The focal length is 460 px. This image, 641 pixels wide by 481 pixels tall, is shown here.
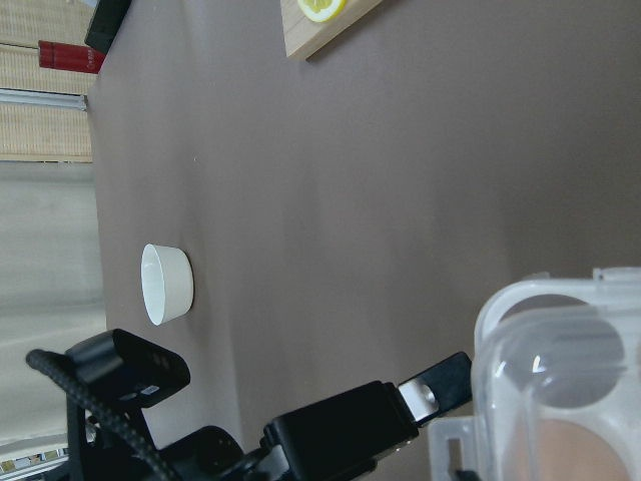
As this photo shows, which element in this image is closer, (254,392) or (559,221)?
(559,221)

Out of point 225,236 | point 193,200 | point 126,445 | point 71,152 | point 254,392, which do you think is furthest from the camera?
point 71,152

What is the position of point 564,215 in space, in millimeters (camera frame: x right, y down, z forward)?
(114, -11, 218)

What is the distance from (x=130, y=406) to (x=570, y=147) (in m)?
0.255

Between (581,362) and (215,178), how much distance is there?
466mm

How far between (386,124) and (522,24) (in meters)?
0.105

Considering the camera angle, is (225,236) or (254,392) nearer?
(254,392)

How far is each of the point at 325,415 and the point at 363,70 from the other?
240mm

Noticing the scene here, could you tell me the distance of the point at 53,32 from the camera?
170.2cm

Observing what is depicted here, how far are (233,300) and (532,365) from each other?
40.8 centimetres

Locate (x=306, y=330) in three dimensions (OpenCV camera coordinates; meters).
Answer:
(-0.013, 0.082, 0.414)

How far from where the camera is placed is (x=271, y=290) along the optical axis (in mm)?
465

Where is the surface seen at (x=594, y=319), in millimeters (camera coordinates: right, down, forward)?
(102, 30, 173)

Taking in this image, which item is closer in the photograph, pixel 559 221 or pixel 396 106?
pixel 559 221

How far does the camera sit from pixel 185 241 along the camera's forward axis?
675mm

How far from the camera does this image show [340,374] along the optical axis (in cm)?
37.8

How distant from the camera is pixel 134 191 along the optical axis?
90.8 cm

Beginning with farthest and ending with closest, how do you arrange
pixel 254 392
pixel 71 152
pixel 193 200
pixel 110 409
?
pixel 71 152 → pixel 193 200 → pixel 254 392 → pixel 110 409

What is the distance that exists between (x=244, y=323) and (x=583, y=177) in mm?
394

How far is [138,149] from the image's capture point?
85.6 centimetres

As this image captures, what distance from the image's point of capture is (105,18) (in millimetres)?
905

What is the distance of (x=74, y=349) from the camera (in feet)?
0.715

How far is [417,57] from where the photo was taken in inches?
11.26
